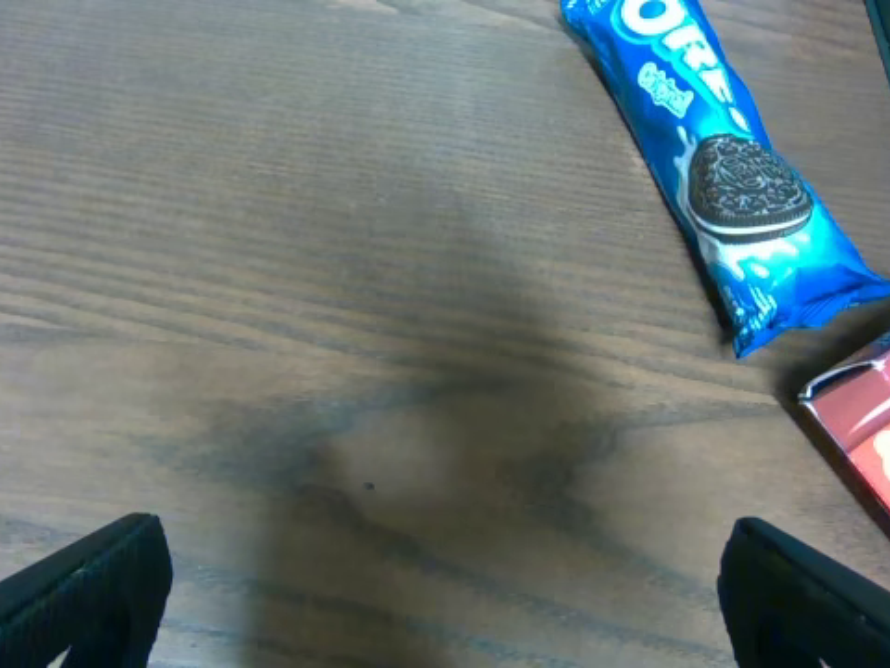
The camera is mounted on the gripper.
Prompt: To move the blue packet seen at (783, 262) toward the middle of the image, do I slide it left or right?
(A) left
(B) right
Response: A

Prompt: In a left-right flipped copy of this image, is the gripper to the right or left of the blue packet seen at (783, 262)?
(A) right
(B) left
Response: A

